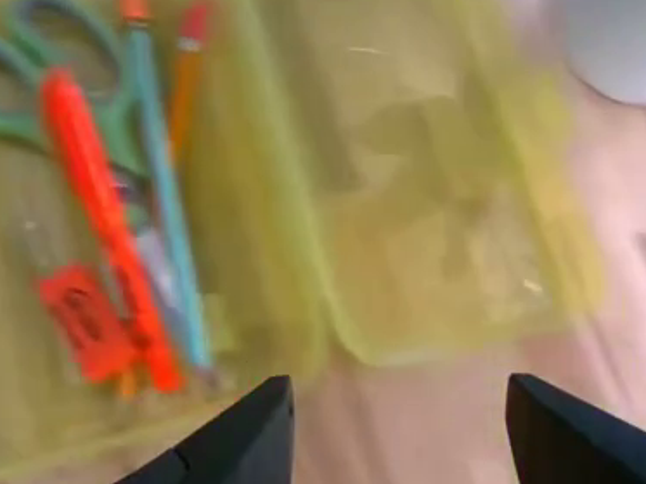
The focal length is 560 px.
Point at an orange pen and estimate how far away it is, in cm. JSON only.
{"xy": [70, 120], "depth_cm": 22.4}
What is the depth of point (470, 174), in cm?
28.7
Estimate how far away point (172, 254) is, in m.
0.23
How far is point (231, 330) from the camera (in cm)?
23.9
